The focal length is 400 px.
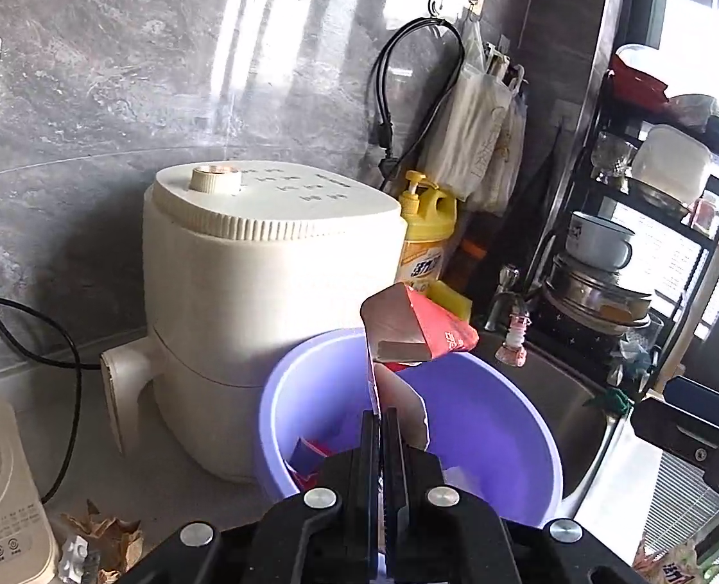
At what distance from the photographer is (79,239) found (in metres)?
0.336

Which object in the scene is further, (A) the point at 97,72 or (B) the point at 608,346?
(B) the point at 608,346

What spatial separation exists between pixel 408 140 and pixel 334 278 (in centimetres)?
41.4

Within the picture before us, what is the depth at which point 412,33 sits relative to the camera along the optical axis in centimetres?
50.2

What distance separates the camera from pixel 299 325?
27.3 centimetres

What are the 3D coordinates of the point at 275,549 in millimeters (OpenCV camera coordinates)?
(-15, 45, 58)

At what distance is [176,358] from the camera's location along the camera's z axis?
0.285 meters

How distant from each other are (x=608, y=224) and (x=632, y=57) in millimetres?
351

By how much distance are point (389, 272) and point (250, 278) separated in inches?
5.06

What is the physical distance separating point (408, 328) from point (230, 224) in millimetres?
143

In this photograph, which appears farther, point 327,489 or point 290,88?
point 290,88

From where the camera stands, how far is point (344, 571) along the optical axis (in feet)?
0.205

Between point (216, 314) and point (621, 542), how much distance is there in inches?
20.01

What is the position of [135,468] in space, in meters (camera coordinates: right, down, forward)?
(-0.228, 0.172, 0.323)

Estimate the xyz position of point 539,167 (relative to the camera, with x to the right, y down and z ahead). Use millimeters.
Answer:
(359, -259, 715)

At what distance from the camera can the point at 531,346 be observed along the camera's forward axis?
0.695 metres

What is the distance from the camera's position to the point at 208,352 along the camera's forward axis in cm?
26.7

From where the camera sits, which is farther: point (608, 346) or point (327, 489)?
point (608, 346)

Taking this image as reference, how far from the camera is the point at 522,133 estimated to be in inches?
26.41

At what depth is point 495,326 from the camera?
0.688 metres

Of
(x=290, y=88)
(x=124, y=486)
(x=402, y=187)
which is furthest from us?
(x=402, y=187)

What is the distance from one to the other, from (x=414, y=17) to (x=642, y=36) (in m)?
0.557

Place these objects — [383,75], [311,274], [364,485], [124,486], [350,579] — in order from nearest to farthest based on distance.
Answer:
[350,579]
[364,485]
[311,274]
[124,486]
[383,75]
